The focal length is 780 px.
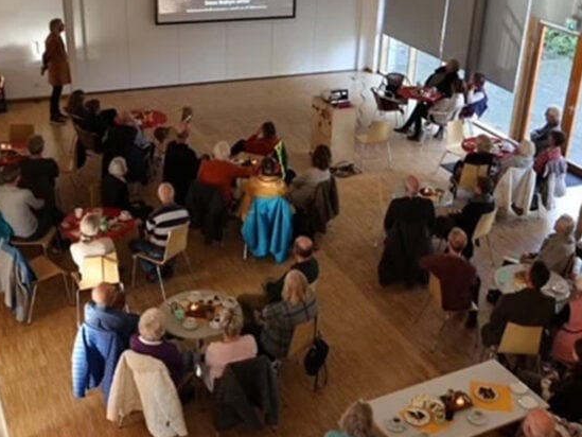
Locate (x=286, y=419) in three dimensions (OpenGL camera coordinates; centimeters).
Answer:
(-3, -161, -628)

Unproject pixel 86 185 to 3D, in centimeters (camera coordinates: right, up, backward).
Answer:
(-258, 42, -995)

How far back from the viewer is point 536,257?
7.47 m

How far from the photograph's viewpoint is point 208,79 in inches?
556

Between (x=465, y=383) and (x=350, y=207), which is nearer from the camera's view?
(x=465, y=383)

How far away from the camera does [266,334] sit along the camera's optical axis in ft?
19.9

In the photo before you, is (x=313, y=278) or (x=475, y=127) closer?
(x=313, y=278)

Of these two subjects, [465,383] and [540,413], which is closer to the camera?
[540,413]

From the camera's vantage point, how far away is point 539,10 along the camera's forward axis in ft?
36.4

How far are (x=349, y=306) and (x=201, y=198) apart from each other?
6.54 ft

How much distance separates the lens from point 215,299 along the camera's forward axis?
6370mm

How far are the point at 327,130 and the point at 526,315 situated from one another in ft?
17.2

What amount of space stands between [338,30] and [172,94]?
357cm

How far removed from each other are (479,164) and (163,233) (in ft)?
13.2

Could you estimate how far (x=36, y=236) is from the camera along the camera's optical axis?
7766 mm

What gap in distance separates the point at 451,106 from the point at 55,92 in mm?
5951

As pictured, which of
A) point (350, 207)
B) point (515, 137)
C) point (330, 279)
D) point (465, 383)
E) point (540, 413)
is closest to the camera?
point (540, 413)

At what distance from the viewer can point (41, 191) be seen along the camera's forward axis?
26.2 ft

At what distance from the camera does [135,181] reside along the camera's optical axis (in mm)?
9592

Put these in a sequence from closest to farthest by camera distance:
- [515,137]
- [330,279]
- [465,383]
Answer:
1. [465,383]
2. [330,279]
3. [515,137]

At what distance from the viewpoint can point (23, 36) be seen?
490 inches

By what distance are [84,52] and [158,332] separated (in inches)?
338

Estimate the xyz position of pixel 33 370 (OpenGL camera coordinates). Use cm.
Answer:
(-219, -129, -676)
